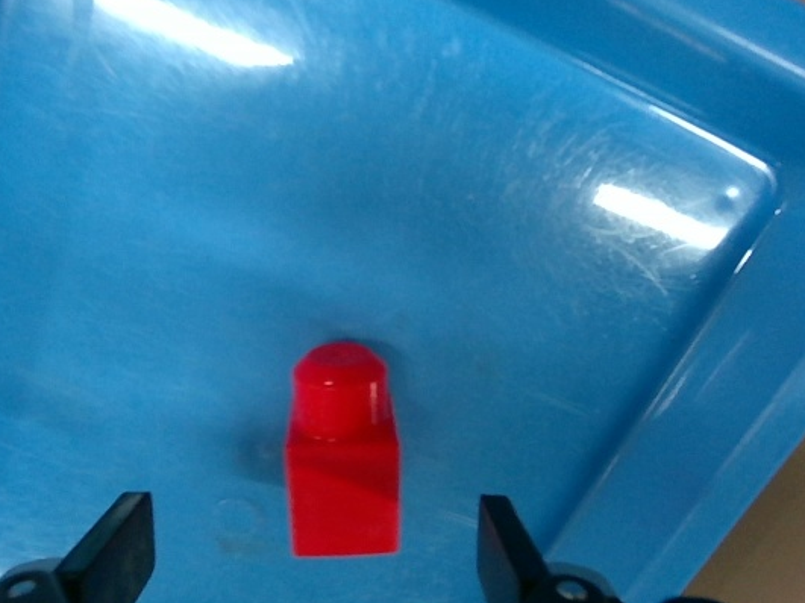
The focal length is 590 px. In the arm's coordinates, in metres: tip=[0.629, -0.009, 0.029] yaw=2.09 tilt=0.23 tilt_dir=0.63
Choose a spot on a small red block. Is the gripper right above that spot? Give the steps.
Small red block: pixel (343, 456)
Where the gripper would land: (315, 533)
Offset right in the image ≈ 0.009 m
Offset up in the image ≈ 0.027 m
Image right, in the arm's axes = (cos(yaw), sin(yaw)) = (cos(2.09), sin(2.09)) = (-0.496, 0.868)
Image up, in the arm's axes = (-sin(yaw), cos(yaw)) = (-0.868, -0.496)
Move = offset right × image right + offset up × image up = 0.009 × (-0.496, 0.868) + 0.027 × (-0.868, -0.496) = (-0.028, -0.006) m
Target = tip + move = (0.629, -0.009) + (-0.028, -0.006) = (0.601, -0.015) m
Distance to move = √((-0.028)² + (-0.006)²) = 0.029 m
Lined up (within 0.02 m)? 0.029 ≥ 0.02, so no
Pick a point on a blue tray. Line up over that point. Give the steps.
Blue tray: pixel (135, 214)
Where the gripper would land: (315, 533)
Offset right in the image ≈ -0.047 m
Offset up in the image ≈ 0.087 m
Image right, in the arm's axes = (cos(yaw), sin(yaw)) = (cos(2.09), sin(2.09)) = (-0.496, 0.868)
Image up, in the arm's axes = (-sin(yaw), cos(yaw)) = (-0.868, -0.496)
Move = offset right × image right + offset up × image up = -0.047 × (-0.496, 0.868) + 0.087 × (-0.868, -0.496) = (-0.052, -0.084) m
Target = tip + move = (0.629, -0.009) + (-0.052, -0.084) = (0.577, -0.093) m
Distance to move = √((-0.052)² + (-0.084)²) = 0.099 m
Already lined up (within 0.02 m)? 0.099 ≥ 0.02, so no
